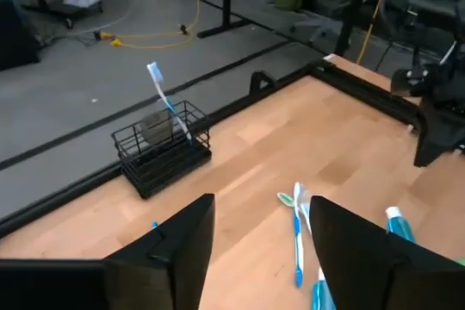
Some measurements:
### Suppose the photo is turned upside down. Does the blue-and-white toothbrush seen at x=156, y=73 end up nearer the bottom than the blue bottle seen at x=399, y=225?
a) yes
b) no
a

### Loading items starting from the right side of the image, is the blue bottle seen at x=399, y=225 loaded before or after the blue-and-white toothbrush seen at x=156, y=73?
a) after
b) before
b

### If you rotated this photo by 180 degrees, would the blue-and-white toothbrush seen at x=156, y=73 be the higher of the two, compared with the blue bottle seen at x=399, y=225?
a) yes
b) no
b

